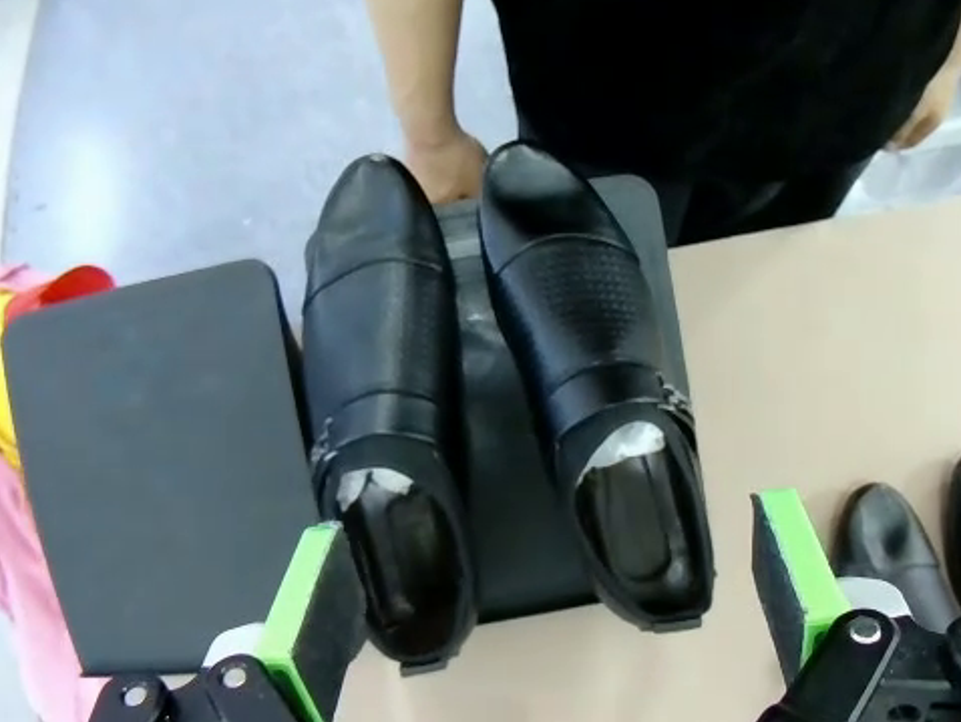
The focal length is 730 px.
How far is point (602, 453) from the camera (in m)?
0.332
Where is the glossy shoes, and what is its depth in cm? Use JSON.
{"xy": [588, 369], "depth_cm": 34.4}
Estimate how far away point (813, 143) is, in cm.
48.7
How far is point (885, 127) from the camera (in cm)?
48.8
